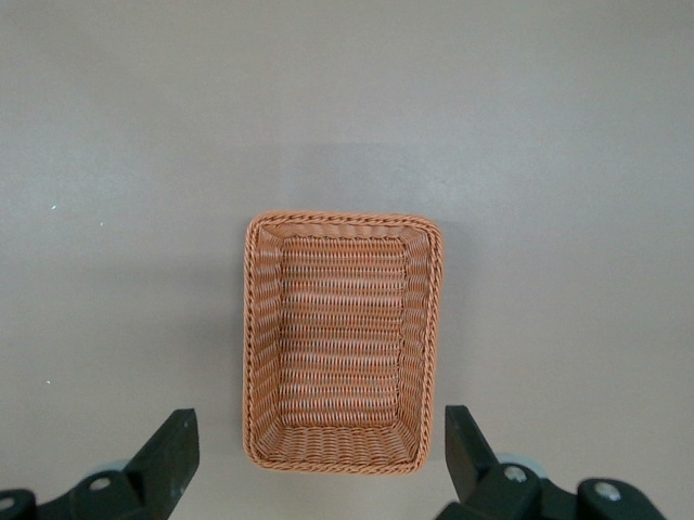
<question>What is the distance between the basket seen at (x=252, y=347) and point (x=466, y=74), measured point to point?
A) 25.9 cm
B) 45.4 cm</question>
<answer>B)</answer>
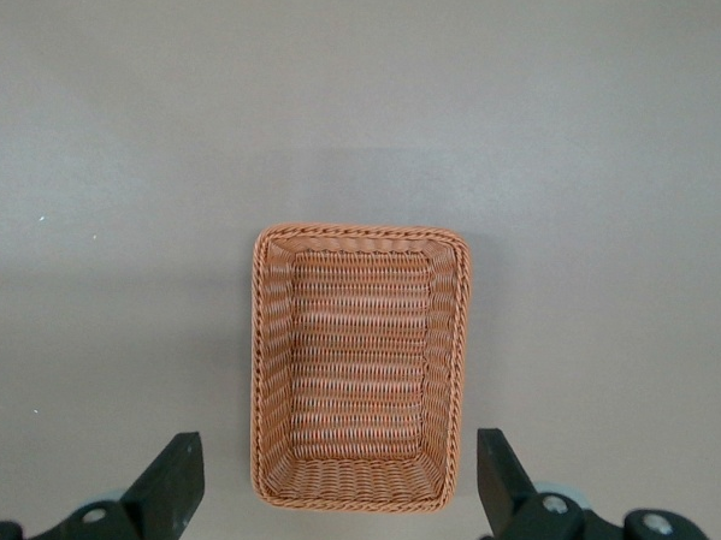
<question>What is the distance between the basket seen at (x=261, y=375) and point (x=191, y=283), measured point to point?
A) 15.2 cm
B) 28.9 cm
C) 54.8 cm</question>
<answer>A)</answer>
